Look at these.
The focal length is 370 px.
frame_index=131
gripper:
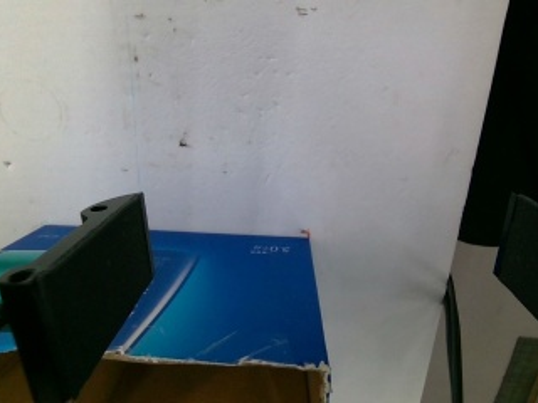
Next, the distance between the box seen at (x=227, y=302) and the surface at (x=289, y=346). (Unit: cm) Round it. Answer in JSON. {"value_cm": 6}
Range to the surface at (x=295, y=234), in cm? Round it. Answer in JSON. {"value_cm": 34}
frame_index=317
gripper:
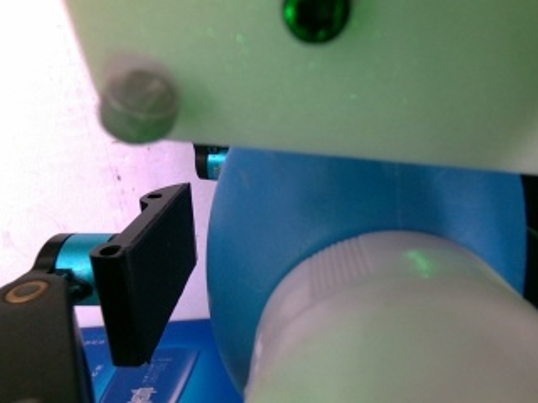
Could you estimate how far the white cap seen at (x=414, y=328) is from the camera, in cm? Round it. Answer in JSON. {"value_cm": 5}
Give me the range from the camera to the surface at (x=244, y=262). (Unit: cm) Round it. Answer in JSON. {"value_cm": 8}
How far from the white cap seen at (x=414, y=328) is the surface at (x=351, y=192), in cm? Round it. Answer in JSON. {"value_cm": 3}
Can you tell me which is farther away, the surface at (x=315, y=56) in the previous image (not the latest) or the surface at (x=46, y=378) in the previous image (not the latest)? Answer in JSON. {"value": "surface at (x=315, y=56) in the previous image (not the latest)"}
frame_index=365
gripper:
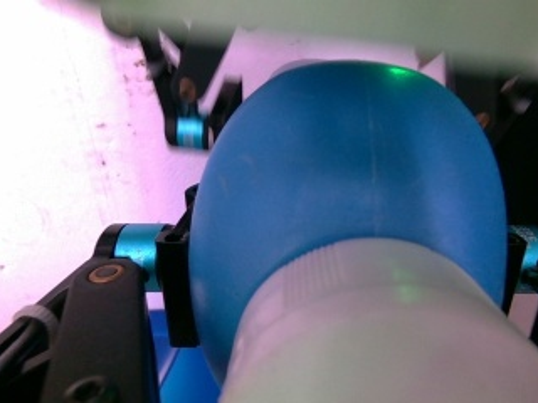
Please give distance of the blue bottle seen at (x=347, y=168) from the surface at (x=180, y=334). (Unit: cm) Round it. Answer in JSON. {"value_cm": 7}
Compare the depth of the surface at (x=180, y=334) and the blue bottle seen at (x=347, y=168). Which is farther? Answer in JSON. {"value": "surface at (x=180, y=334)"}
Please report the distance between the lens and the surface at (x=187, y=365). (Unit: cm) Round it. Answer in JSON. {"value_cm": 29}
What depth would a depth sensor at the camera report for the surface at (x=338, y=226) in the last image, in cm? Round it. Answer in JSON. {"value_cm": 8}
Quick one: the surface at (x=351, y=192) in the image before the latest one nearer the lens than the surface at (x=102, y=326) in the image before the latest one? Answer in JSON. {"value": true}
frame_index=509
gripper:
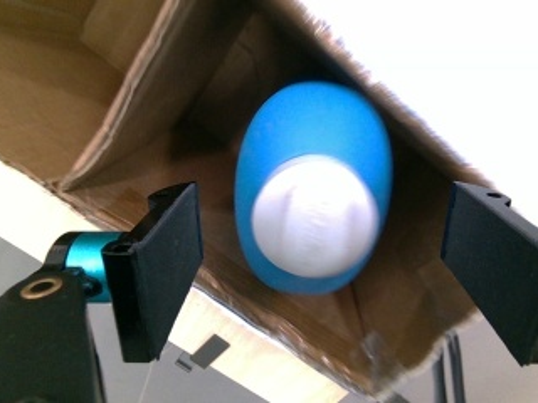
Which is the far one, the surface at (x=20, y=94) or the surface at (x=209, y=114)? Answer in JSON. {"value": "surface at (x=209, y=114)"}
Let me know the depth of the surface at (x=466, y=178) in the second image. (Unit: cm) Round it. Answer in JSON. {"value_cm": 8}
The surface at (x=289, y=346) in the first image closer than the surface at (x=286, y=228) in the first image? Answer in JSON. {"value": true}
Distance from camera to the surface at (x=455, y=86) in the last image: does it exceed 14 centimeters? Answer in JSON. {"value": true}
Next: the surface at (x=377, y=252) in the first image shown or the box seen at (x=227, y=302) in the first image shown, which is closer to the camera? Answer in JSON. {"value": "box seen at (x=227, y=302) in the first image shown"}
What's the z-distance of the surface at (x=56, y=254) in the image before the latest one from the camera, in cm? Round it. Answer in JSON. {"value_cm": 35}
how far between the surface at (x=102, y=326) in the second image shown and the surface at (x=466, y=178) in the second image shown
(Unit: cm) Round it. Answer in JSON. {"value_cm": 38}
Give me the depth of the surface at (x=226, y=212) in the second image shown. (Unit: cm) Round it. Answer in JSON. {"value_cm": 9}
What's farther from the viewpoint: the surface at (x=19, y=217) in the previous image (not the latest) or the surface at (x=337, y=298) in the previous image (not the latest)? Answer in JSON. {"value": "surface at (x=19, y=217) in the previous image (not the latest)"}
